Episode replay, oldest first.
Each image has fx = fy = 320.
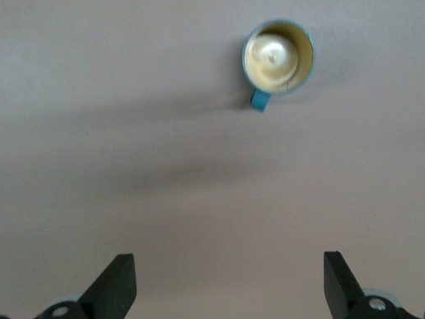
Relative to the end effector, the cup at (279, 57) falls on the right.
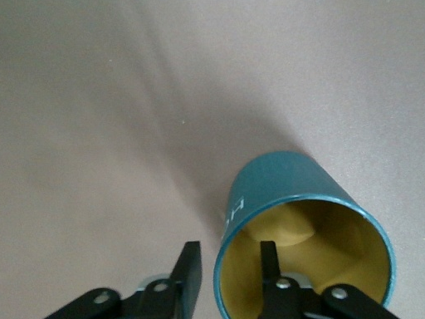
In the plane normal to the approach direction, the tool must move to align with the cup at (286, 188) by 2.7 centimeters to the right and 3.8 centimeters up.
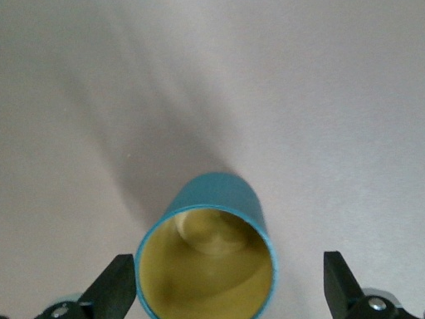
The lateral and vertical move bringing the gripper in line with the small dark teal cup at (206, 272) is 2.4 centimeters to the left and 5.4 centimeters down.
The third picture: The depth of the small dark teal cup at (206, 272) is 25.2 centimeters.
